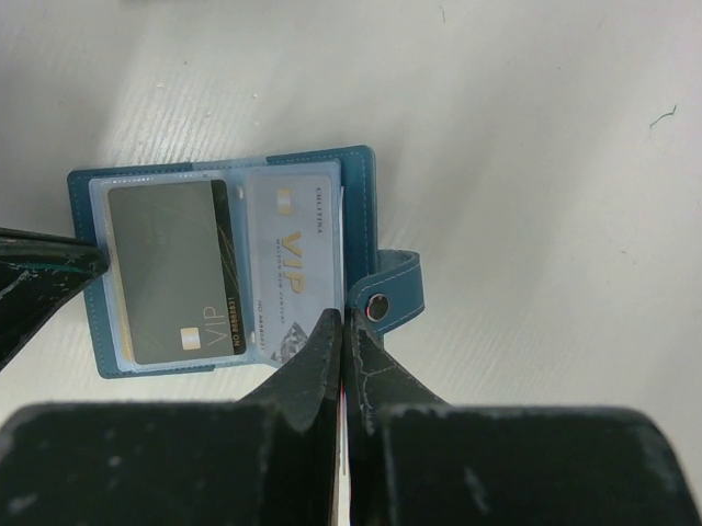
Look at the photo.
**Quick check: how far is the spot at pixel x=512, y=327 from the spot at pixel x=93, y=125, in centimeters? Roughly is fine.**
23

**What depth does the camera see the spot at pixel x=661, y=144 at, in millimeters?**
247

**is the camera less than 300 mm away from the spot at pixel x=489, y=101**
Yes.

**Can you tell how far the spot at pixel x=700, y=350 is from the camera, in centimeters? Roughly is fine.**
27

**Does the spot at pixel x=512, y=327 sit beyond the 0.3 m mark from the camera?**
No.

